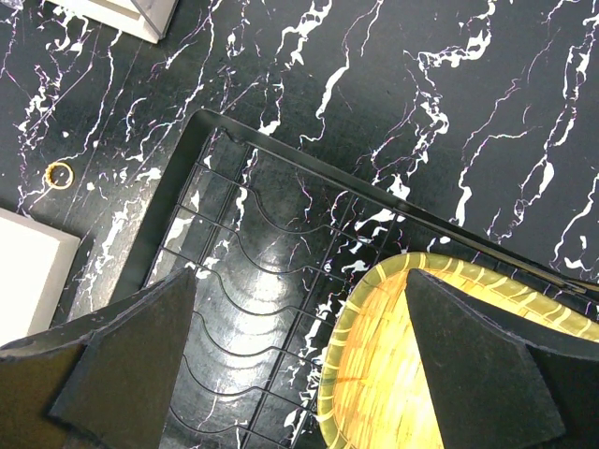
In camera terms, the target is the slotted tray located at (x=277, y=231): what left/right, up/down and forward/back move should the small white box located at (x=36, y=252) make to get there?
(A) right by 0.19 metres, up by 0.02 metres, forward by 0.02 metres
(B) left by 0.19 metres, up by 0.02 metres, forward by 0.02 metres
(A)
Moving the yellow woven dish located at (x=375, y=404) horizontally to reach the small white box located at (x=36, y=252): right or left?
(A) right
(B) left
(B)
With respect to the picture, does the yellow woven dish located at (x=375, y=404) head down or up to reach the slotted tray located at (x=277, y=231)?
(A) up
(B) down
(A)
